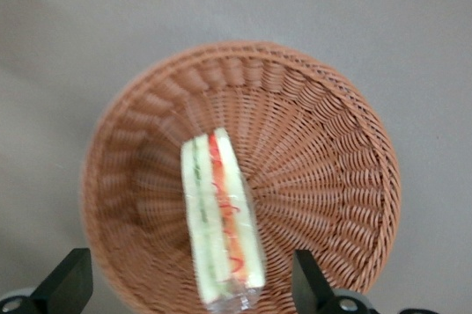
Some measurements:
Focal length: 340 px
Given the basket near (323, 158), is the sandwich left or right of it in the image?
Left
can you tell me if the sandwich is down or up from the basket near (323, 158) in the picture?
Down
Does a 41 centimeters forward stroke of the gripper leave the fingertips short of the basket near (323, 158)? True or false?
False
